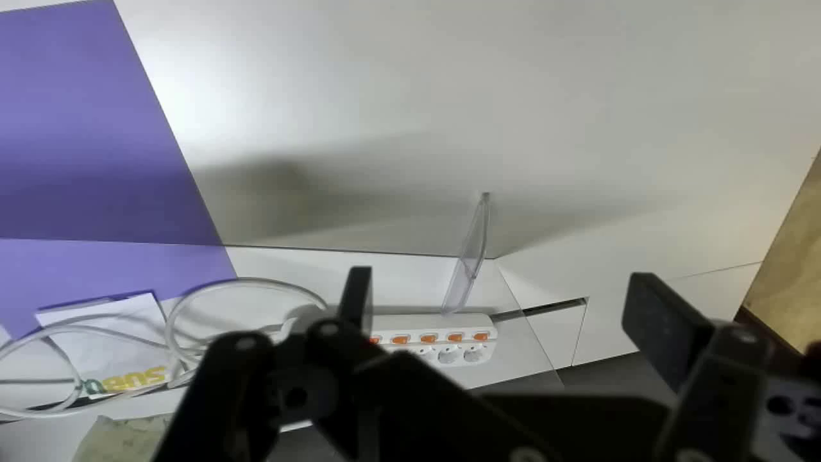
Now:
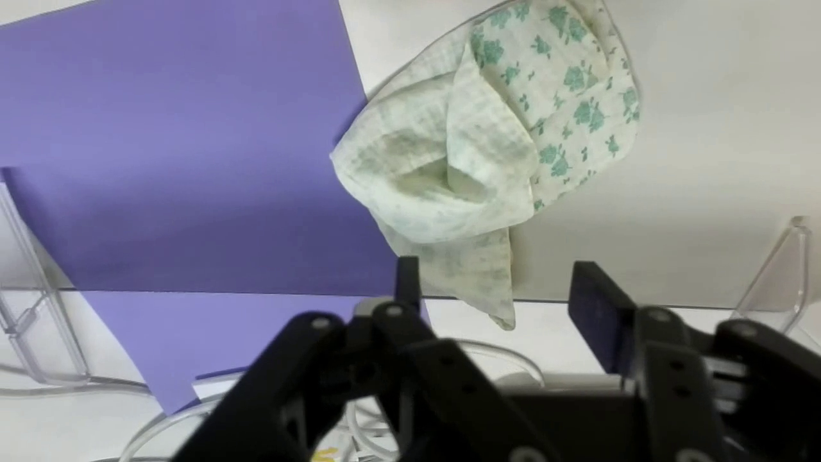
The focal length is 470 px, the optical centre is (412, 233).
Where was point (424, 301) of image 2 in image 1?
[226, 249]
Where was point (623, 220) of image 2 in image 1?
[365, 192]
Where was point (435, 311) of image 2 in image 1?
[234, 255]
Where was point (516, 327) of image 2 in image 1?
[300, 269]
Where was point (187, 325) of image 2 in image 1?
[27, 265]
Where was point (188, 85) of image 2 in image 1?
[16, 84]
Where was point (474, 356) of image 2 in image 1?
[271, 291]
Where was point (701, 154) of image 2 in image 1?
[408, 149]
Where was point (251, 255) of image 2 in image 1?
[78, 210]
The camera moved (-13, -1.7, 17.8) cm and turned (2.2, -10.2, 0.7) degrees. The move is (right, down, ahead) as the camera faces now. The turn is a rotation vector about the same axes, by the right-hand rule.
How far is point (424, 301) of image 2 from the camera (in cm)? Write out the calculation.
Same point in image 1: (226, 249)
Lens distortion: small
Corrected for the turn = (226, 249) rotated by (-2.2, 10.2, -0.7) degrees = (317, 268)
Parallax in x = 317 - 424 = -107 px
Pixels from centre = 317 - 412 = -95 px
Depth = (focal length × move right - pixels from centre × move ahead) / parallax = (470 × (-13) - (-95) × 17.8) / (-107) = (-6110 - (-1691)) / (-107) = -4419 / (-107) = 41.3 cm
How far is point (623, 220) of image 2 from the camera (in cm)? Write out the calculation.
Same point in image 1: (365, 192)
Lens distortion: small
Corrected for the turn = (365, 192) rotated by (-2.2, 10.2, -0.7) degrees = (449, 210)
Parallax in x = 449 - 623 = -174 px
Pixels from centre = 449 - 412 = 37 px
Depth = (focal length × move right - pixels from centre × move ahead) / parallax = (470 × (-13) - 37 × 17.8) / (-174) = (-6110 - 658.6) / (-174) = -6768.6 / (-174) = 38.9 cm
